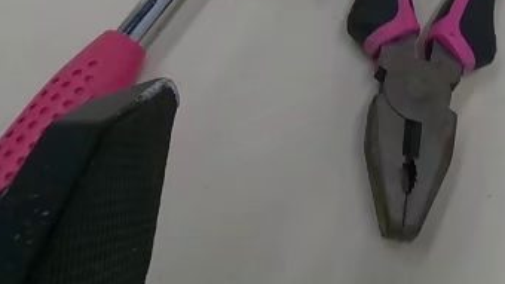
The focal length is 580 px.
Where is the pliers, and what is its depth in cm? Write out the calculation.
Position in the image: (412, 121)
Edges: (349, 33), (495, 47)
Size in pixels = √((495 − 349)² + (47 − 33)²) = 147 px
True size ≈ 4.6 cm
Depth = focal length × true size ÷ size in pixels = 580 × 4.6 ÷ 147 = 18.1 cm
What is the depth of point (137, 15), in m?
0.176
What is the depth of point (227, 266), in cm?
15.1
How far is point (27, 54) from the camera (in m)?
0.173
